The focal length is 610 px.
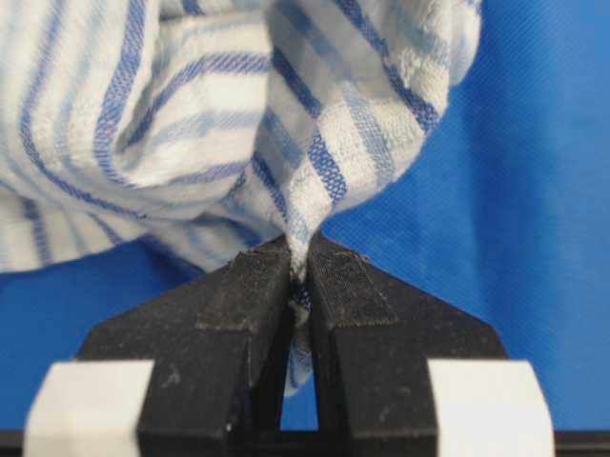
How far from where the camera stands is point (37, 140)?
0.142 m

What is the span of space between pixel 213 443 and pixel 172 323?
0.027 m

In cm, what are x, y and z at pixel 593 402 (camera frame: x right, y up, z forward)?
(9.6, -5.8, 19.4)

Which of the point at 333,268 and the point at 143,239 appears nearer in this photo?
the point at 333,268

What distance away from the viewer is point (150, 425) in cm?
7.2

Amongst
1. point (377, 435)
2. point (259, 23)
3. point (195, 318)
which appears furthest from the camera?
point (259, 23)

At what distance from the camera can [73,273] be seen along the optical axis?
0.654 ft

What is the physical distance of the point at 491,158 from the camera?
202mm

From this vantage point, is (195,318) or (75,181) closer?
(195,318)

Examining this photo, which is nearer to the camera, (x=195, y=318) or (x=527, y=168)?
(x=195, y=318)

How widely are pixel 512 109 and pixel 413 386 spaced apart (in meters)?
0.151

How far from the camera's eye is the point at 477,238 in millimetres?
201

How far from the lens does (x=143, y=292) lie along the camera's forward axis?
0.198 metres

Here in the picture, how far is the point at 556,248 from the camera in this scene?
0.200m

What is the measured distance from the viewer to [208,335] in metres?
0.091

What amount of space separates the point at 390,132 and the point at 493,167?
8.1 cm

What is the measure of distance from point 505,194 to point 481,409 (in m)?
0.141

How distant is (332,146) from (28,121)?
0.072 metres

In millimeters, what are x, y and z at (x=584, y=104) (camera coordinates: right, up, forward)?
(99, 41, 205)

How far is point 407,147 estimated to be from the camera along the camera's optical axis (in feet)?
0.449

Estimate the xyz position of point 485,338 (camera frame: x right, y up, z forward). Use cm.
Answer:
(2.7, -1.6, 8.6)

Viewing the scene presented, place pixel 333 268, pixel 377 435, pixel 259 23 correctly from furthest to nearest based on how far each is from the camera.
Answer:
1. pixel 259 23
2. pixel 333 268
3. pixel 377 435

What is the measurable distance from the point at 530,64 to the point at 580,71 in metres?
0.018
